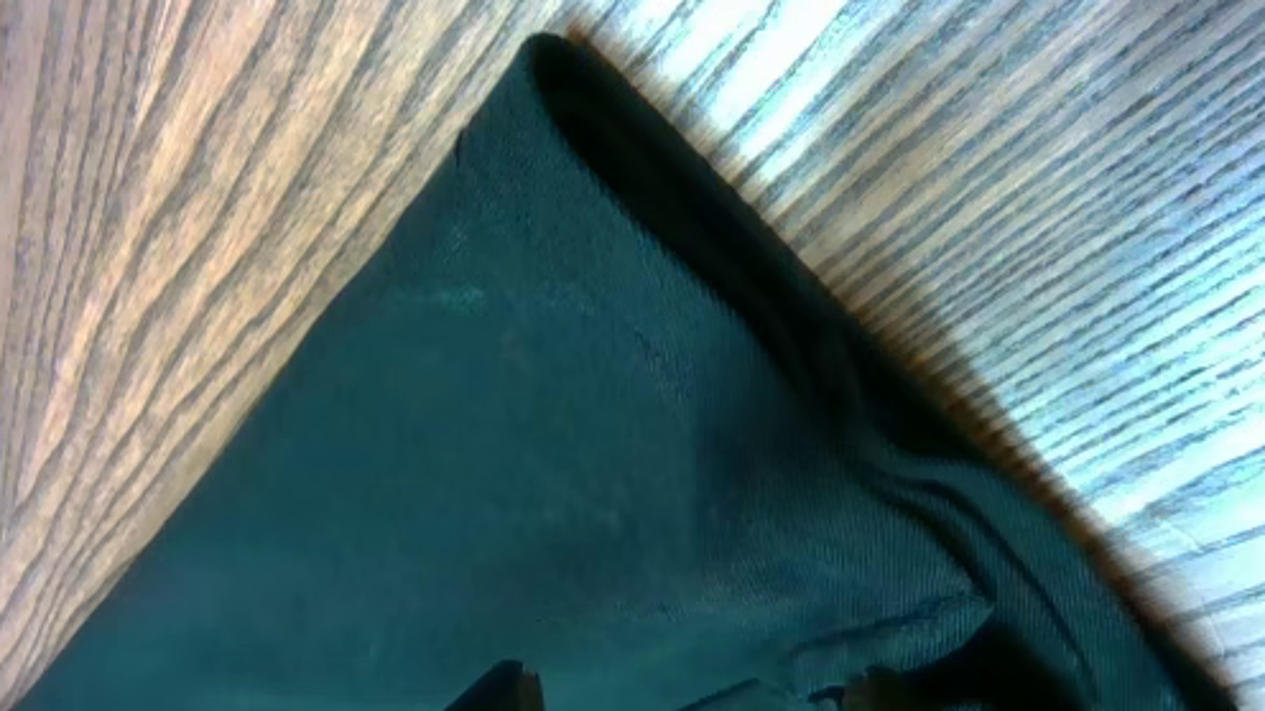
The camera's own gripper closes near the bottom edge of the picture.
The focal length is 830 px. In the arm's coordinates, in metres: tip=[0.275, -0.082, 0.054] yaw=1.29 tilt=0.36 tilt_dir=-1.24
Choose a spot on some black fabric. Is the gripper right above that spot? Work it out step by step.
Black fabric: pixel (590, 467)
Where the gripper would land: (787, 432)
Offset right in the picture ~ -0.036 m
Offset up in the picture ~ -0.018 m
Picture right, in the arm's axes = (cos(yaw), sin(yaw)) = (cos(1.29), sin(1.29)) = (0.277, 0.961)
Picture up, in the arm's axes = (-sin(yaw), cos(yaw)) = (-0.961, 0.277)
Move = offset right * picture right + offset up * picture up = -0.036 * (0.277, 0.961) + (-0.018) * (-0.961, 0.277) = (0.007, -0.040) m
Goal = tip + move = (0.275, -0.082) + (0.007, -0.040) = (0.282, -0.122) m
Distance to move = sqrt(0.007**2 + (-0.040)**2) = 0.041 m
Lined up (within 0.02 m)? 0.041 >= 0.02, so no
